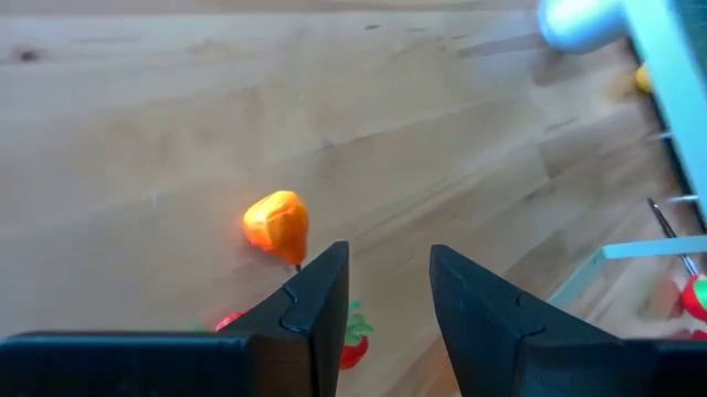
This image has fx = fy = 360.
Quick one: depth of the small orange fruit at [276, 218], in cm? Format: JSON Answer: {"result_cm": 16.5}
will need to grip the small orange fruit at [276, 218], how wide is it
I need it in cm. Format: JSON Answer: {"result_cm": 3.0}
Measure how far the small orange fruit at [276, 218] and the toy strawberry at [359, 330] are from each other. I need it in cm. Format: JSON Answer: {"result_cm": 7.5}
